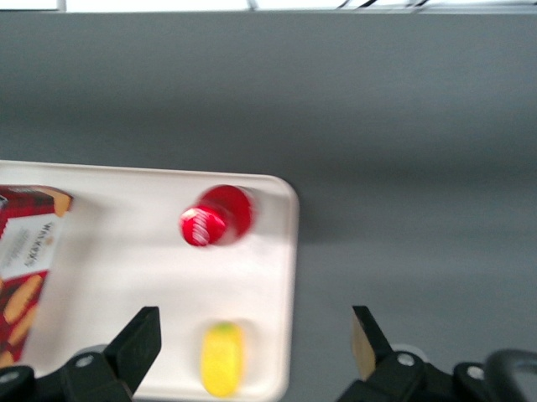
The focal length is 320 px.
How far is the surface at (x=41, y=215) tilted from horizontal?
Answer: 90 deg.
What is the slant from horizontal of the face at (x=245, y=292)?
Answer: 1 deg.
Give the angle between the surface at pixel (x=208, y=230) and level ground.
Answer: 22 deg.
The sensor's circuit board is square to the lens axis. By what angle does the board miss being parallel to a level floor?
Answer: 1 deg.
